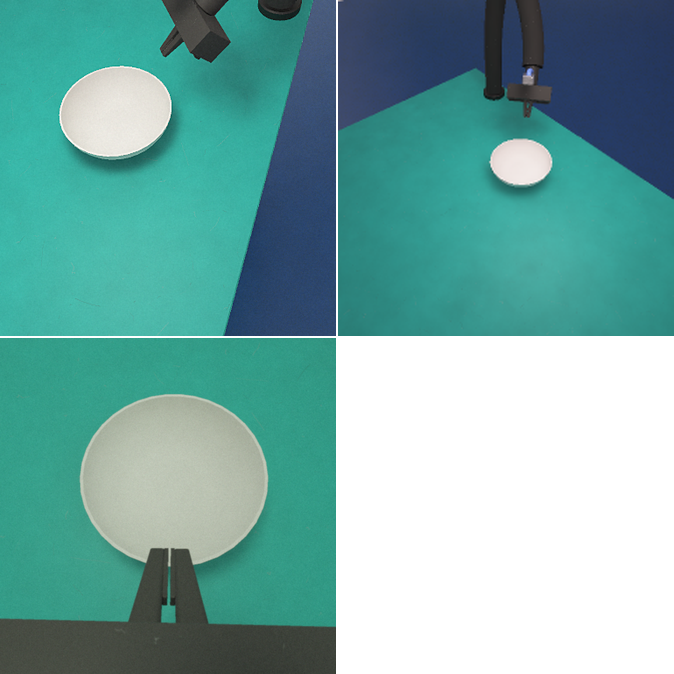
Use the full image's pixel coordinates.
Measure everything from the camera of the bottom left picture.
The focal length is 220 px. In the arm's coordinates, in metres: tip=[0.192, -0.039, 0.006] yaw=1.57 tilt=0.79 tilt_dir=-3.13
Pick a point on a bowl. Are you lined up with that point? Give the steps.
Bowl: at (174, 478)
Where the gripper would land if lowered vertically: (170, 561)
Offset right in the picture ~ 0.003 m
Offset up in the picture ~ 0.108 m
Picture right, in the arm's axes = (cos(yaw), sin(yaw)) = (cos(1.57), sin(1.57)) = (0.001, 1.000)
Picture up, in the arm's axes = (-sin(yaw), cos(yaw)) = (-1.000, 0.001)
Move = offset right * picture right + offset up * picture up = 0.003 * (0.001, 1.000) + 0.108 * (-1.000, 0.001) = (-0.108, 0.003) m
Goal = tip + move = (0.192, -0.039) + (-0.108, 0.003) = (0.084, -0.036) m
Distance to move = sqrt((-0.108)**2 + 0.003**2) = 0.108 m
Lined up (within 0.02 m)? 0.108 >= 0.02, so no
